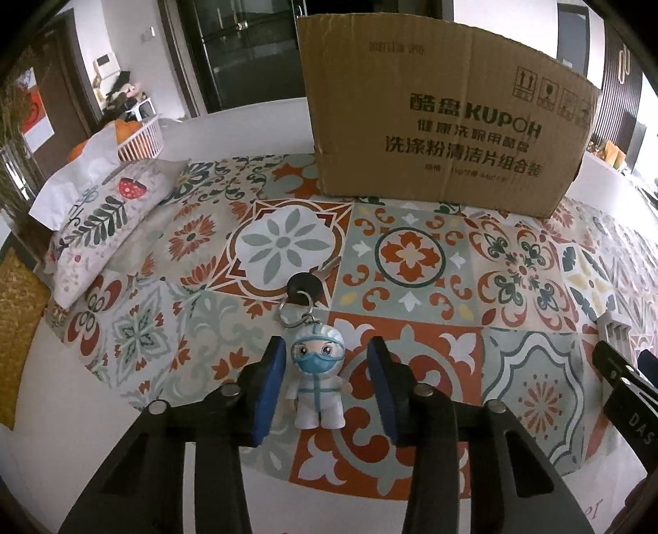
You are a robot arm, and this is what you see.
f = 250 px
Operator: Quick one: depth of pixel (533, 309)? I need it in inches. No need to be exact. Leave out the unit.
Robot: 5
Operator: Identify the one closer to the camera: pixel (399, 373) or the brown cardboard box seen at (444, 111).
Robot: pixel (399, 373)
Operator: What depth would a depth sensor at the camera report for pixel (513, 379)? I need it in inches. No need to be exact. Leave out the unit.
Robot: 4
Operator: What is the distance between the camera and pixel (226, 175)? I need it in inches. No need to be exact. Leave out the unit.
Robot: 10
